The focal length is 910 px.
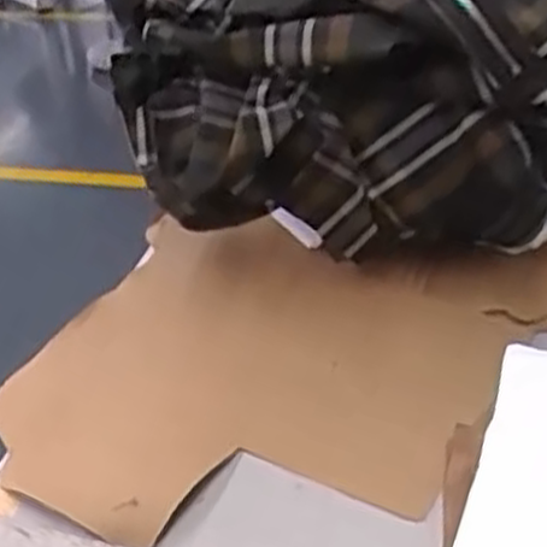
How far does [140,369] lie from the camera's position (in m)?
0.699

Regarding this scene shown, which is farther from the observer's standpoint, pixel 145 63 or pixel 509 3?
pixel 145 63

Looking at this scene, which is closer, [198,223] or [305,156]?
[305,156]

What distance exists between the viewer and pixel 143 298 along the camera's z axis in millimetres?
755

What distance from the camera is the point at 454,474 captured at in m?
0.563

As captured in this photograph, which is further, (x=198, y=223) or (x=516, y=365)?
(x=198, y=223)

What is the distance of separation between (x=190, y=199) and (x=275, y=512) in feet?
0.833

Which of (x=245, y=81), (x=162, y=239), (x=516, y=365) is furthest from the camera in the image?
(x=162, y=239)

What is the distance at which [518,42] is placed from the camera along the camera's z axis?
61.6cm

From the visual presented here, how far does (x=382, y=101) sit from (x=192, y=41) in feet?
0.536

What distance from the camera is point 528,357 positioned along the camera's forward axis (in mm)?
554

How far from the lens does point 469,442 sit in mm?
582

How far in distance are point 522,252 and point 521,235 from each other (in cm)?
4.5

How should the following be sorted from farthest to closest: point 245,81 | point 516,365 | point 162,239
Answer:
point 162,239 > point 245,81 > point 516,365

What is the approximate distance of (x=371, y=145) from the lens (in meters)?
0.669

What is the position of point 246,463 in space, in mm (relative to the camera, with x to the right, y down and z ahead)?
(-18, 124, 588)

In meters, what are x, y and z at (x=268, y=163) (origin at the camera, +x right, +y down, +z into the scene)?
(-0.004, -0.081, 0.686)

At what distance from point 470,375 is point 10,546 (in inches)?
13.41

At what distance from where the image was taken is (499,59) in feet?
2.016

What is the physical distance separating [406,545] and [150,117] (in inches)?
14.55

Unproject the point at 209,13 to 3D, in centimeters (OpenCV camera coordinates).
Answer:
(-4.8, -19.2, 70.0)

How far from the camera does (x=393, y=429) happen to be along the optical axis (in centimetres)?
65.3

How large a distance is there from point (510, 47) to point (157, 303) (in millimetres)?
334
